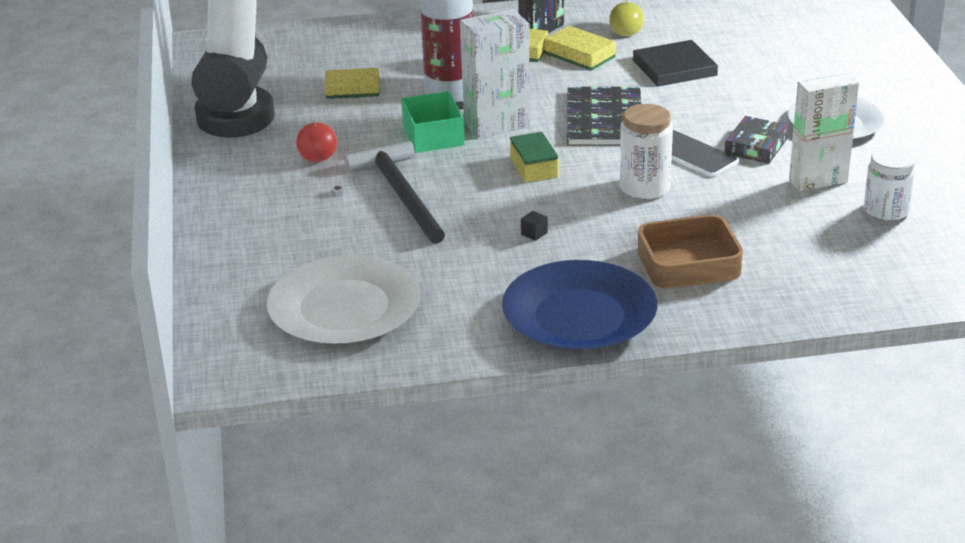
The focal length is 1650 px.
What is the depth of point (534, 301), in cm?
231.9
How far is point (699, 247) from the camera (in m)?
2.428
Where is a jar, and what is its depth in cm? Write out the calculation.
Location: (645, 151)
Opposite edges: (644, 199), (647, 103)
Span in pixels = sqrt((647 - 644)**2 + (199 - 103)**2) = 96 px
Physical span ~ 14.6 cm
Depth = focal length * physical span / span in pixels = 1650 * 14.6 / 96 = 250.9 cm
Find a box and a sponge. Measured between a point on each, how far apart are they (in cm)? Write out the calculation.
Box: pixel (823, 131), depth ~ 250.6 cm
Sponge: pixel (534, 157), depth ~ 258.8 cm
Offset in the image plane ~ 43.8 cm
Depth offset = 258.8 - 250.6 = 8.2 cm
Distance = sqrt(offset in the image plane**2 + depth offset**2) = sqrt(43.8**2 + 8.2**2) = 44.6 cm
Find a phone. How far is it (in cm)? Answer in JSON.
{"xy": [700, 155], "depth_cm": 264.0}
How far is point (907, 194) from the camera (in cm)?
245.3
